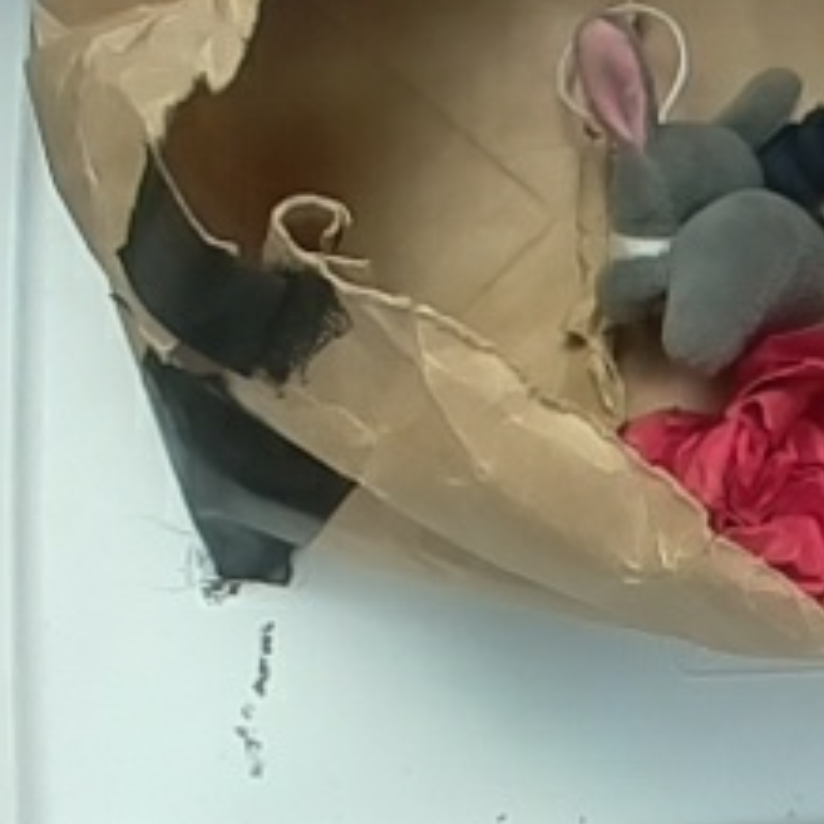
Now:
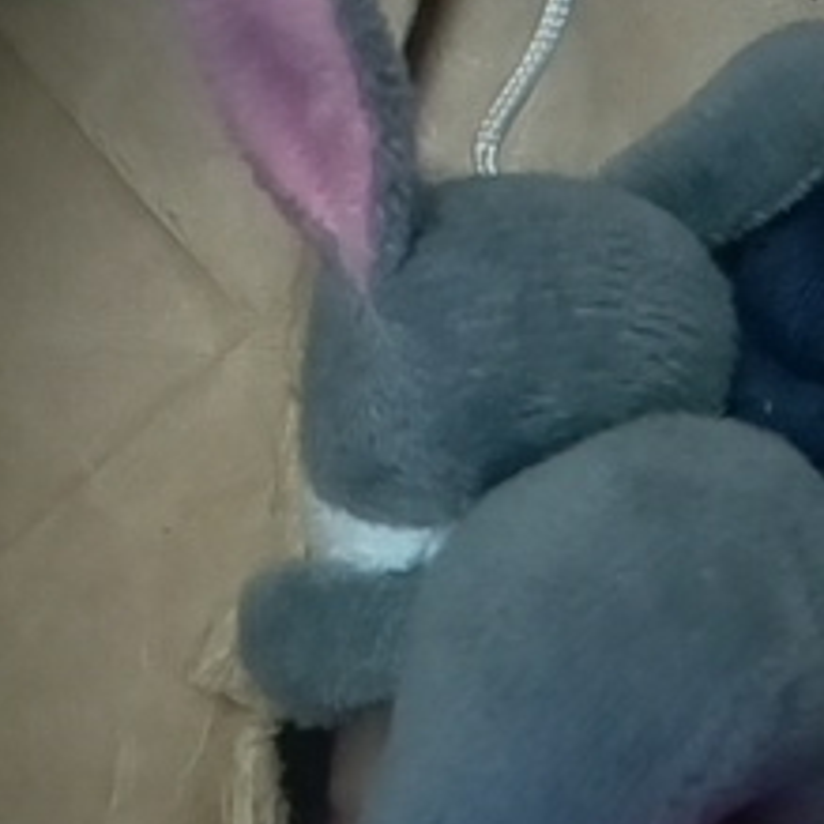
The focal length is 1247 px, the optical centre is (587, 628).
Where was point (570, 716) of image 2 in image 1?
[733, 262]
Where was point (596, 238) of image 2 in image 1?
[713, 136]
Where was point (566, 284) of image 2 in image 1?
[706, 148]
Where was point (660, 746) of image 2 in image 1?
[763, 272]
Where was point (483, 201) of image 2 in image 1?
[673, 125]
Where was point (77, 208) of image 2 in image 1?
[480, 174]
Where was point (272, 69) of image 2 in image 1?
[613, 77]
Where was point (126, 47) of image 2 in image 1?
[495, 110]
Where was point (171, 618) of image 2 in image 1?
[536, 332]
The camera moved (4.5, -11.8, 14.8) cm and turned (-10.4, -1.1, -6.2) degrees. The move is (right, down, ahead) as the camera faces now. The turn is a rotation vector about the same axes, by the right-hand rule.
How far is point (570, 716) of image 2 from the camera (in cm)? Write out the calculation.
In image 1: (733, 262)
Lens distortion: small
Corrected for the turn = (733, 262) rotated by (10.4, 1.1, 6.2) degrees = (824, 20)
Parallax in y = 20 - 716 = -696 px
Pixels from centre = 20 - 628 = -608 px
Depth = (focal length * move down - pixels from centre * move ahead) / parallax = (1247 * (-11.8) - (-608) * 14.8) / (-696) = (-14714.6 - (-8998.4)) / (-696) = -5716.2 / (-696) = 8.2 cm
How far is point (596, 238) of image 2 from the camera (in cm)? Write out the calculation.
In image 1: (713, 136)
Lens distortion: small
Corrected for the turn = (713, 136) rotated by (10.4, 1.1, 6.2) degrees = (821, -130)
Parallax in y = -130 - 238 = -368 px
Pixels from centre = -130 - 628 = -758 px
Depth = (focal length * move down - pixels from centre * move ahead) / parallax = (1247 * (-11.8) - (-758) * 14.8) / (-368) = (-14714.6 - (-11218.4)) / (-368) = -3496.2 / (-368) = 9.5 cm
